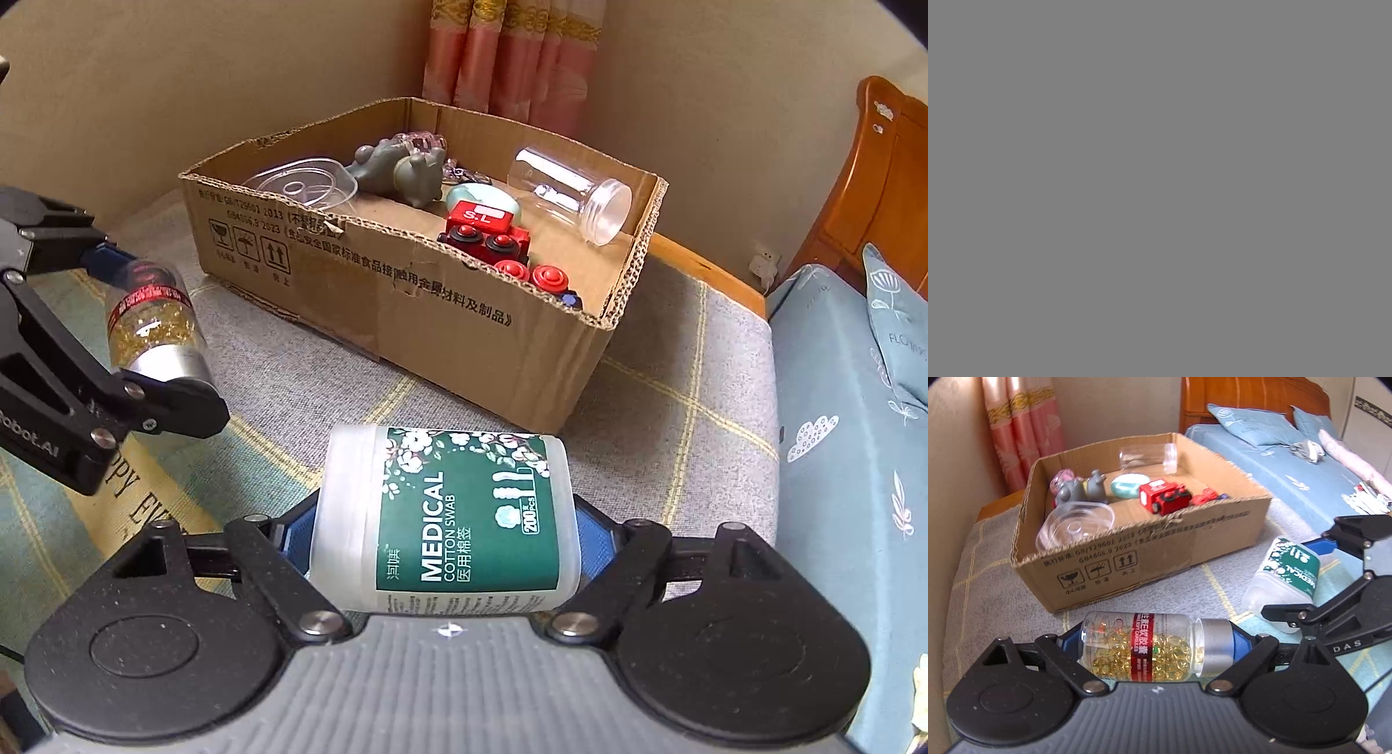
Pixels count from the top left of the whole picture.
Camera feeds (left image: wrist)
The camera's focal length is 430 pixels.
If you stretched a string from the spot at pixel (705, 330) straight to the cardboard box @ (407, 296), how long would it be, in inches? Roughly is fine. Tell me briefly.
The distance is about 10 inches.
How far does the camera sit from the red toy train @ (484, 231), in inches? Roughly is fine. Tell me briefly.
I'd estimate 9 inches.
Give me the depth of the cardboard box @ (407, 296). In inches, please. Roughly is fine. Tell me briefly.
Roughly 7 inches.
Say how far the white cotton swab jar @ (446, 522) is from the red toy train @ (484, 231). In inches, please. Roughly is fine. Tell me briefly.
Best guess: 7 inches.
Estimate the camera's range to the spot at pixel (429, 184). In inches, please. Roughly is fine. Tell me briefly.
I'd say 11 inches.
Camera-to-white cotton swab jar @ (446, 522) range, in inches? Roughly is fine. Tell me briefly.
It's 5 inches away.
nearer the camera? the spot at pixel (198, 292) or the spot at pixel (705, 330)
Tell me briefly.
Looks like the spot at pixel (198, 292).
